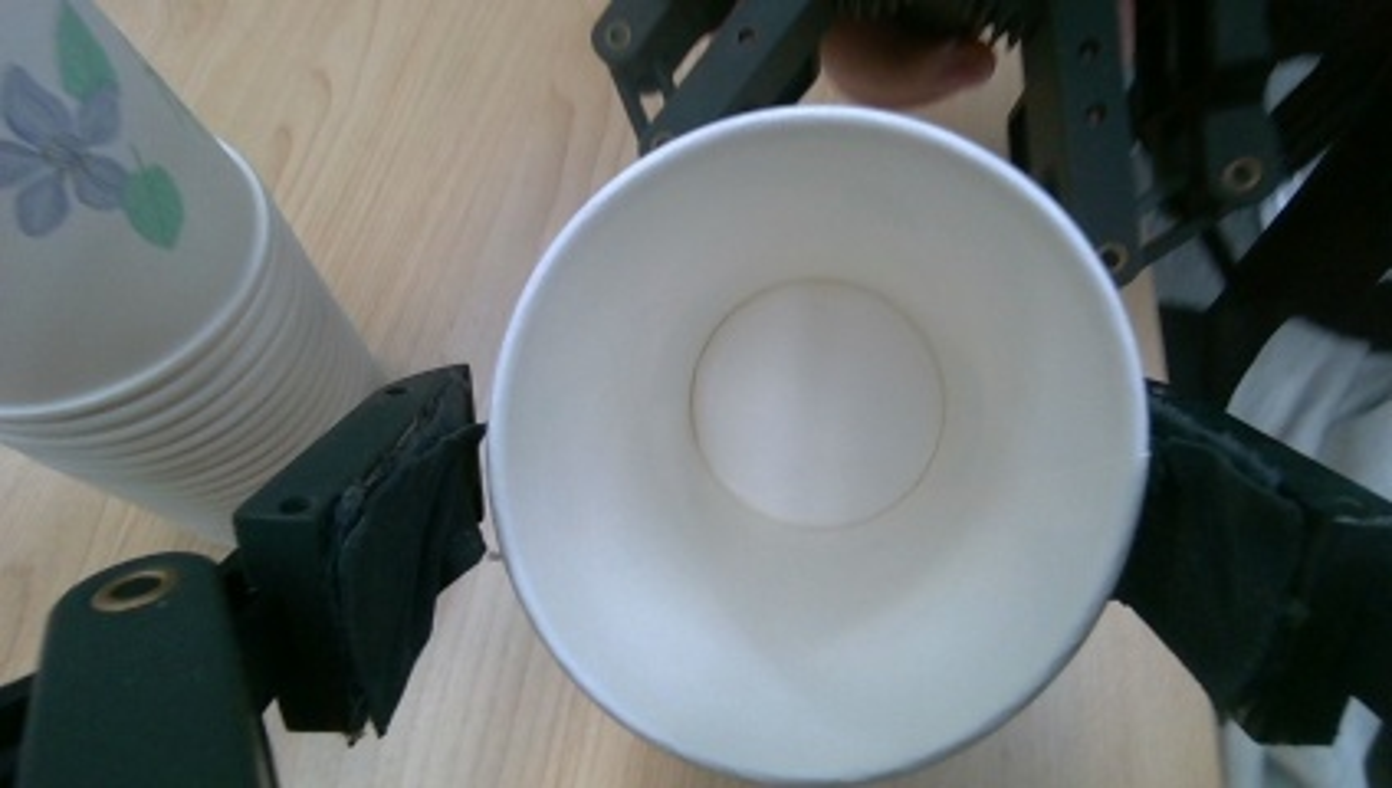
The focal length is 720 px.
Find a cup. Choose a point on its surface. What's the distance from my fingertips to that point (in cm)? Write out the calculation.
Where the fingertips would meet: at (757, 441), depth ≈ 11.4 cm
Cup: at (819, 425), depth ≈ 11.8 cm
Forward = object depth - fingertip depth = 11.8 - 11.4 = 0.4 cm
Right of the fingertips ≈ 1.1 cm
Down from the fingertips ≈ -0.2 cm
Distance = √(forward² + right² + down²) = √(0.4² + 1.1² + (-0.2)²) = 1.2 cm
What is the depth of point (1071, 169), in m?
0.11
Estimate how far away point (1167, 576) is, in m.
0.08
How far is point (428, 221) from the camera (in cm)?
26.4
